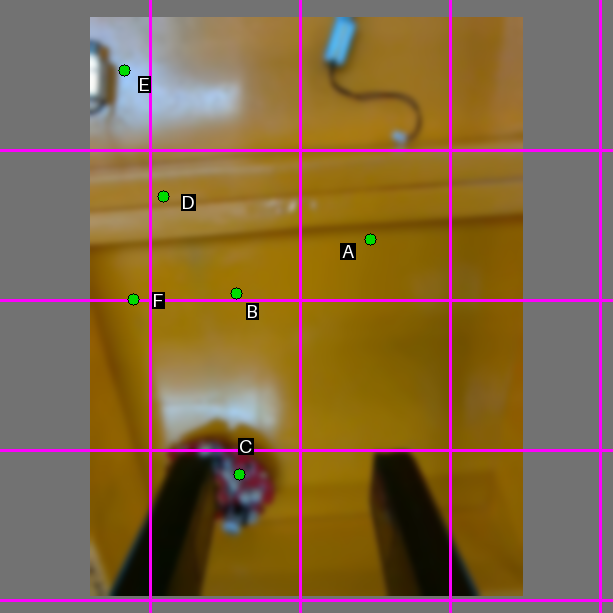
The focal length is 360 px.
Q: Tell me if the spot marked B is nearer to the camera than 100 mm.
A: no
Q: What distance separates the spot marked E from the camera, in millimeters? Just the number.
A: 196
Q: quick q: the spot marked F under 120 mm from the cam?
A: no
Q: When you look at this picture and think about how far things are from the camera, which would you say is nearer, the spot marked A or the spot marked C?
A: spot marked A
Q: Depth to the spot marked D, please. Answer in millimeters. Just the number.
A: 157
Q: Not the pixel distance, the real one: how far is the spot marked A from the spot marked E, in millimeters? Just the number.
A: 172
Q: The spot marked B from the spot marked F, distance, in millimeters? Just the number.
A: 72
